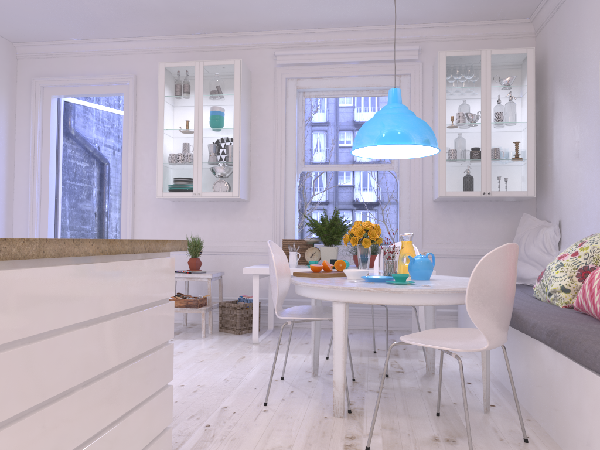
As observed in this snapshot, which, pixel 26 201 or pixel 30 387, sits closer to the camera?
pixel 30 387

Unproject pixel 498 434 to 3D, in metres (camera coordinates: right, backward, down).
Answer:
(0.87, -2.28, 0.92)

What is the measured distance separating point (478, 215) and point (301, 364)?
2.42m

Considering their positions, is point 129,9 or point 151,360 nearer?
point 151,360

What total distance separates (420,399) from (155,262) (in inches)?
67.7

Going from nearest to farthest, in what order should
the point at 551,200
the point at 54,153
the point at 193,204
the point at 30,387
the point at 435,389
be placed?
the point at 30,387, the point at 435,389, the point at 551,200, the point at 193,204, the point at 54,153

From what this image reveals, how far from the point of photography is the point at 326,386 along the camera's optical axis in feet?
9.88

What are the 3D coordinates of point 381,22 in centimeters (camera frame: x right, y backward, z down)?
(78, -496, -193)

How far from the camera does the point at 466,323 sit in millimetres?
4299

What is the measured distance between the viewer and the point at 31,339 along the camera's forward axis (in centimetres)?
116

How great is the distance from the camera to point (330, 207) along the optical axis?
8472 mm

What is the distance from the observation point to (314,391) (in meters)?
2.90

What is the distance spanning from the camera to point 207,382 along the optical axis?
10.0 feet

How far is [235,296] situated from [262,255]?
1.63ft

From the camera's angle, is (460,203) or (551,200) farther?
(460,203)

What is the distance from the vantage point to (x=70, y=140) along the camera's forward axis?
5.91 meters

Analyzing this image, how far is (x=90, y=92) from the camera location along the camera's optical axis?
5.56 m

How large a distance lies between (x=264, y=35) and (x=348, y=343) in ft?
11.2

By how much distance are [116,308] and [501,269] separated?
1.37 meters

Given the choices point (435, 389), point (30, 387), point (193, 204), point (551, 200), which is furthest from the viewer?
point (193, 204)

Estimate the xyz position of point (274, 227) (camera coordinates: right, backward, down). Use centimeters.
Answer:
(-25, -517, 3)

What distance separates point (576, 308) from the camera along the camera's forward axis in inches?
104

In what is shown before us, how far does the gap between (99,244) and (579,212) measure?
11.7 ft
